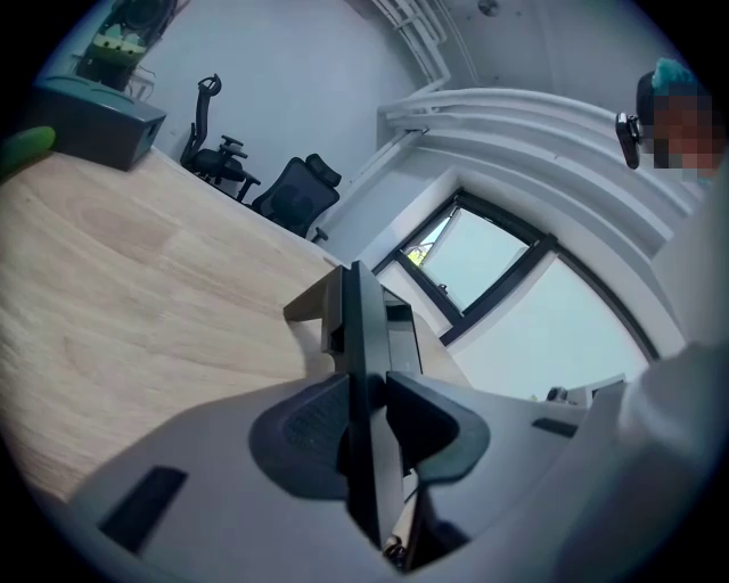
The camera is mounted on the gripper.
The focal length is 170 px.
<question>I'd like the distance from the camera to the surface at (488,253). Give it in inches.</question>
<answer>approximately 47.0 inches</answer>
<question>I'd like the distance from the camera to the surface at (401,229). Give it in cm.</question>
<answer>approximately 141.0 centimeters</answer>
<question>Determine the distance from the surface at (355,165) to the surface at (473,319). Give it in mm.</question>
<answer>approximately 2017 millimeters</answer>
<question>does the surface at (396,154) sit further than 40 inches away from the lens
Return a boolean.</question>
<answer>true</answer>
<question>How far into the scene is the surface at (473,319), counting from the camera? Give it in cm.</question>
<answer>approximately 94.8 centimeters</answer>
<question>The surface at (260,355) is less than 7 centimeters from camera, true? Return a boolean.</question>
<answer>false</answer>
